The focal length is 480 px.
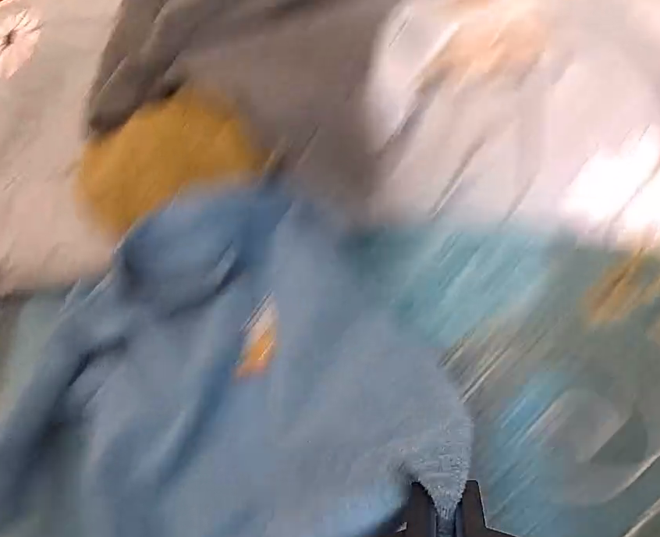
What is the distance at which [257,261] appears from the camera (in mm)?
317

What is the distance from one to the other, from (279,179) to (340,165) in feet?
0.15

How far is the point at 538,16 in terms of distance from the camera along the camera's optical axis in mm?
339

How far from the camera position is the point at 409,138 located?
32.5cm

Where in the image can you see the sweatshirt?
(189, 382)

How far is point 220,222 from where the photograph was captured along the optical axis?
31.6cm

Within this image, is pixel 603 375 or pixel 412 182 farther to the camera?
pixel 412 182

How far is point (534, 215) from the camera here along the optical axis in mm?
293

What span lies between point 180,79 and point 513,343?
30.7cm

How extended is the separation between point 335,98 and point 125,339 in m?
0.22

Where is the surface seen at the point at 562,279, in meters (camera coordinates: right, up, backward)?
(0.141, -0.003, -0.271)

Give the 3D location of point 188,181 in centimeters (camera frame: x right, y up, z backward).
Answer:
(-11.0, 7.0, -36.0)

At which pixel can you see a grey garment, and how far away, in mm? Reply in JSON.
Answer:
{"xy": [283, 8], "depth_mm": 334}

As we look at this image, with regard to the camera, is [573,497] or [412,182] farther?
[412,182]

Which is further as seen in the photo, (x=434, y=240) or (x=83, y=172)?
(x=83, y=172)

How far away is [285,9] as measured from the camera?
0.33m

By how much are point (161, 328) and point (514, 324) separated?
237 mm

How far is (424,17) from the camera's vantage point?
364 mm

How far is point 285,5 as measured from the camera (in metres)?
0.34
